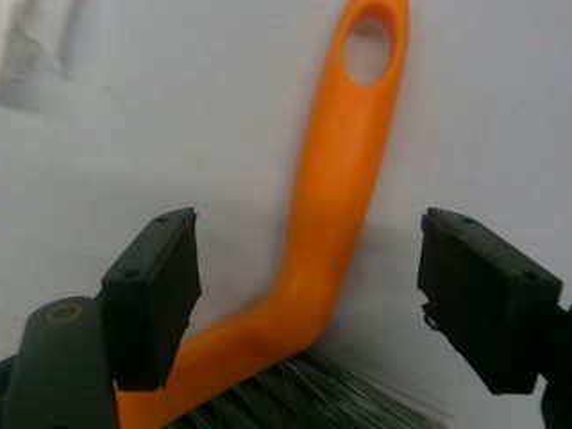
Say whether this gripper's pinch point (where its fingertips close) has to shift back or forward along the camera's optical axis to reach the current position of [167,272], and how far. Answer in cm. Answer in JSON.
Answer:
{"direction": "back", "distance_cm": 3.8}

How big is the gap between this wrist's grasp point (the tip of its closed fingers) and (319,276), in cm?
1.6

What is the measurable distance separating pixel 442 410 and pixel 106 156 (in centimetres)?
14.3

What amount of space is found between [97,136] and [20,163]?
29 mm

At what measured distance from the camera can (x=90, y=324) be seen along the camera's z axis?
0.202 ft

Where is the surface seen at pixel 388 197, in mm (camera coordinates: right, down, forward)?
(34, -6, 129)

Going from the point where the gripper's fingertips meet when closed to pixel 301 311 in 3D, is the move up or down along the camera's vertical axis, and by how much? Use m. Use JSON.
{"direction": "down", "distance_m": 0.024}

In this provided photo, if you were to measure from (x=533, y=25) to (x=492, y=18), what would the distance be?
13mm

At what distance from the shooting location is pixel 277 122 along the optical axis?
12.9 centimetres

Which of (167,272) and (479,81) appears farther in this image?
(479,81)

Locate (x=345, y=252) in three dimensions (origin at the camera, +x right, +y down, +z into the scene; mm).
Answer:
(19, 12, 122)

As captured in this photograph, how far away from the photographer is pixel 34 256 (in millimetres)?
132

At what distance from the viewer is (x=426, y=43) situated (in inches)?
5.01

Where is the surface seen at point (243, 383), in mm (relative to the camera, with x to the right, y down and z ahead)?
(-13, 51, 118)

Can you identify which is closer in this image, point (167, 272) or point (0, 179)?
point (167, 272)

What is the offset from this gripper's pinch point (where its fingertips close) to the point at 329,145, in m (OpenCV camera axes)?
(0.007, -0.027, 0.003)

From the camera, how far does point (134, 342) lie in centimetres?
6.8

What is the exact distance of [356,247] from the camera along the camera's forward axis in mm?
130

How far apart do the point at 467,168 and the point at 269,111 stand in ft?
0.223

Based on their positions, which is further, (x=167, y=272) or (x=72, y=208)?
(x=72, y=208)

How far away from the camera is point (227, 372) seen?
10.7cm

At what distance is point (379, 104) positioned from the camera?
0.379 ft

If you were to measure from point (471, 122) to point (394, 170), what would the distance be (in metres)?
0.029

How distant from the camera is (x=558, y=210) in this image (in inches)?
5.09

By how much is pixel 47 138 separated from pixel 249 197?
0.239 ft
